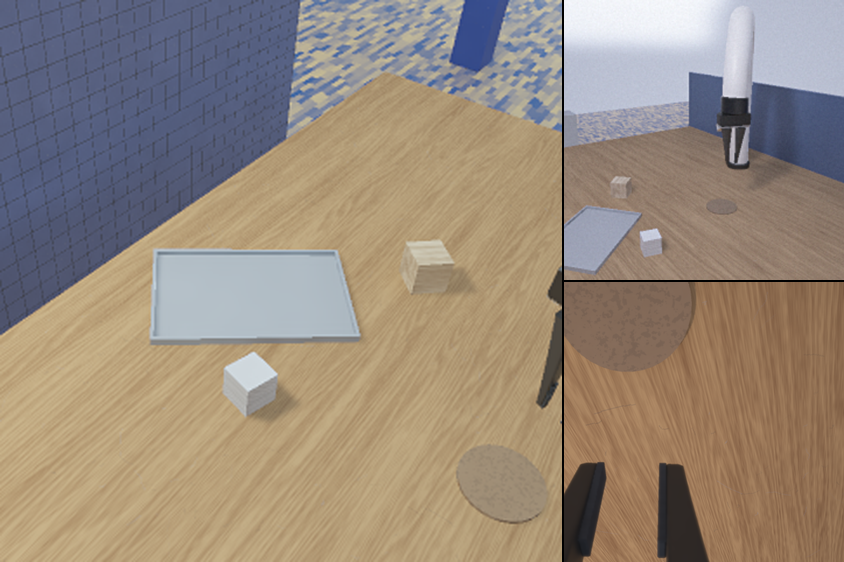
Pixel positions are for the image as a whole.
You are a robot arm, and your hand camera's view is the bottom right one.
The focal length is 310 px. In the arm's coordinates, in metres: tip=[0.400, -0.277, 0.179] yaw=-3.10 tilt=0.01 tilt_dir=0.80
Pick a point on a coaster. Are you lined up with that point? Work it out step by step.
Coaster: pixel (623, 321)
Spot straight below the gripper: (650, 329)
Gap right in the picture ≈ -0.018 m
Gap up in the picture ≈ 0.006 m
Picture right, in the arm's axes = (cos(yaw), sin(yaw)) = (cos(-3.10), sin(-3.10)) = (-0.999, -0.042)
Picture up, in the arm's axes = (-sin(yaw), cos(yaw)) = (0.042, -0.999)
Move = gap right × picture right + gap up × picture up = -0.018 × (-0.999, -0.042) + 0.006 × (0.042, -0.999) = (0.018, -0.005) m
Goal = tip + move = (0.400, -0.277) + (0.018, -0.005) = (0.418, -0.282) m
Length of the move = √(0.018² + (-0.005)²) = 0.019 m
Lined up (within 0.02 m)? 0.019 < 0.02, so yes
